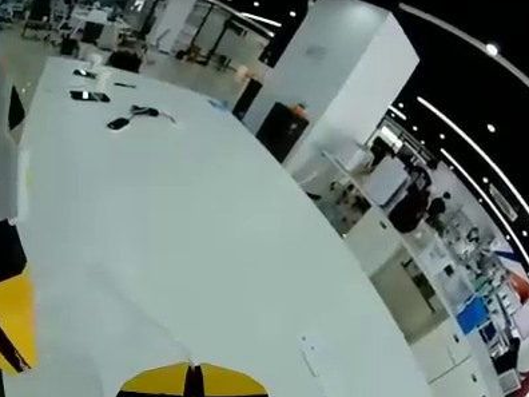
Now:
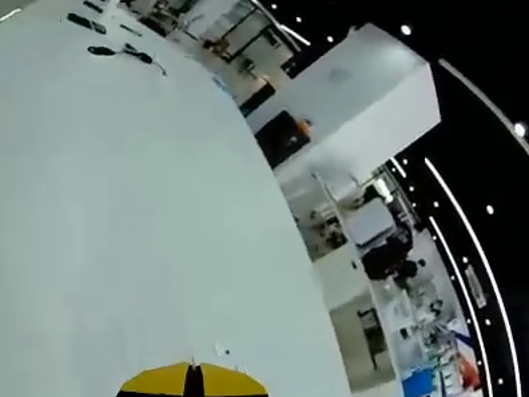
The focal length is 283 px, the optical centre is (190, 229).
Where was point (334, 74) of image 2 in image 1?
[311, 53]
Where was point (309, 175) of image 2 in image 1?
[318, 156]
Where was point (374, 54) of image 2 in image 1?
[340, 20]
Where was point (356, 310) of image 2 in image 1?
[399, 263]
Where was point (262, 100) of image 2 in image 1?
[252, 98]
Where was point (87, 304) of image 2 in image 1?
[209, 336]
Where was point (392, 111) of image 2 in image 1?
[373, 69]
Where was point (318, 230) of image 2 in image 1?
[342, 200]
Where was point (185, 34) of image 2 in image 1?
[157, 53]
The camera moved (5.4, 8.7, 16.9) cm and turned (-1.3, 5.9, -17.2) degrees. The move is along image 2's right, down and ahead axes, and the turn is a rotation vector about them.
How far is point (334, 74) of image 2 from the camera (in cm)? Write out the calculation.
In image 1: (311, 53)
Lens distortion: too large to triangulate
Depth ≈ 248.2 cm
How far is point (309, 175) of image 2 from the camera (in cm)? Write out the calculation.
In image 1: (318, 156)
Lens distortion: too large to triangulate
Depth ≈ 279.5 cm
